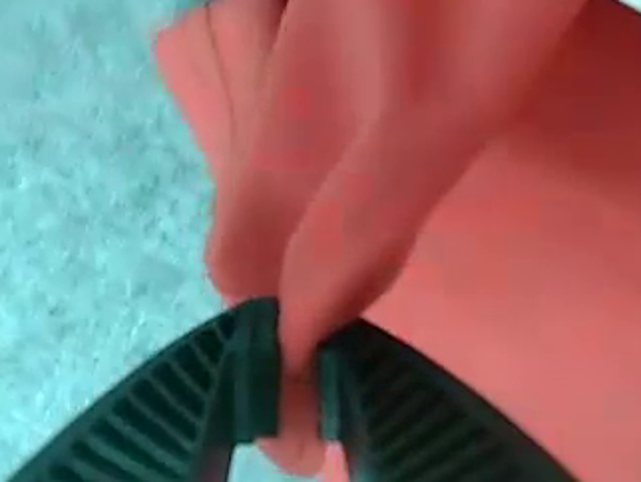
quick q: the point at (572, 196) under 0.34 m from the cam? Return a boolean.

True

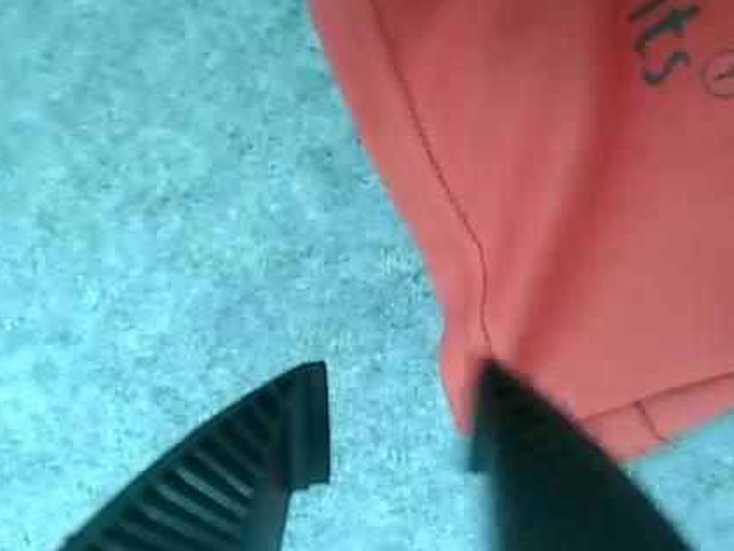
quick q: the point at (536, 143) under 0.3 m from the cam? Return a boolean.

True

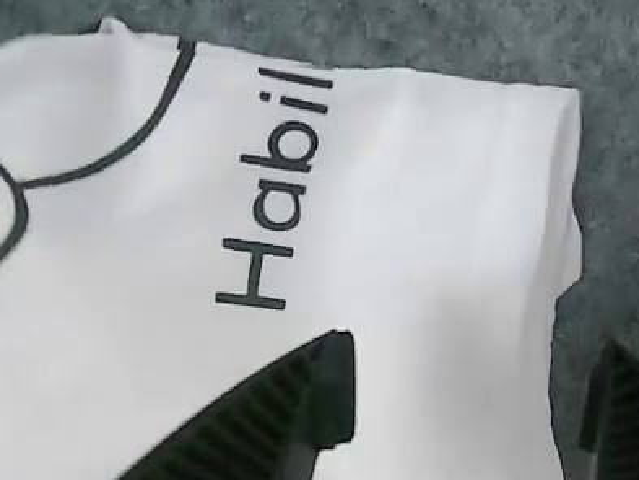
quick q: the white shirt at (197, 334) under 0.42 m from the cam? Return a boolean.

True

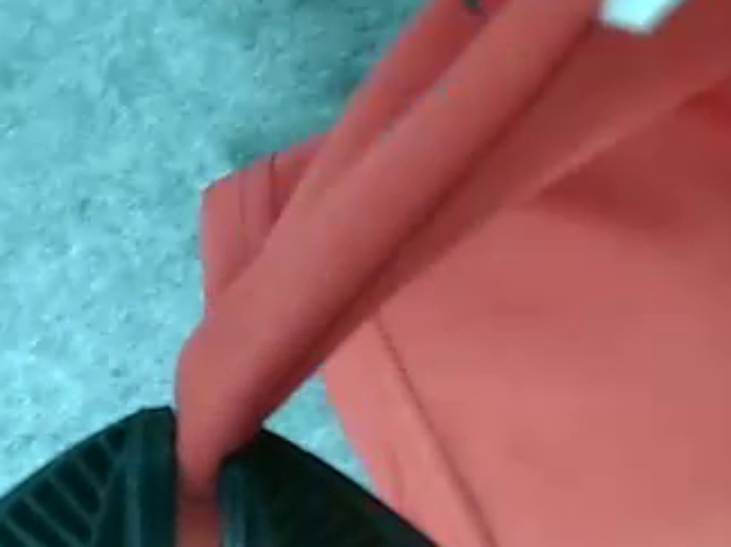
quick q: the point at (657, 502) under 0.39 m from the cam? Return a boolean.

True

